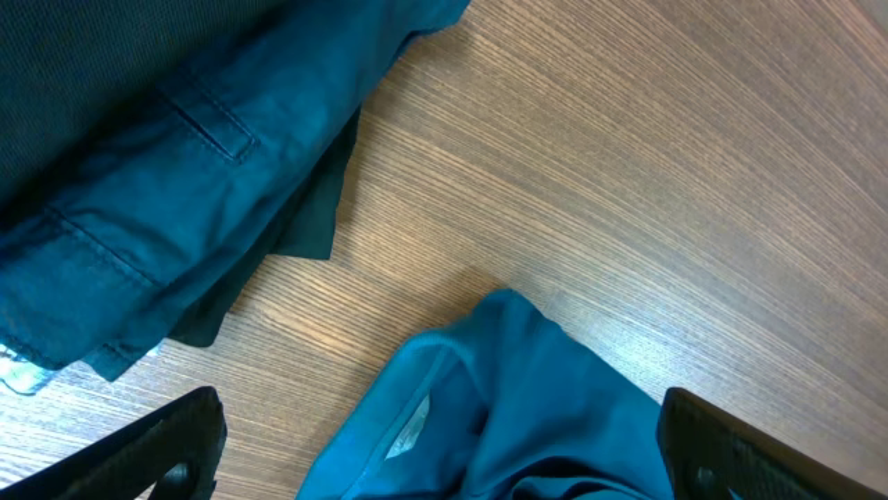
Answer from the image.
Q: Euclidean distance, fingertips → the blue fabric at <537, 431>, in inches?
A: Roughly 6.8 inches
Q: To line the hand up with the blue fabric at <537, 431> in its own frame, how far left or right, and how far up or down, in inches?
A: Right 2.0 inches / down 4.9 inches
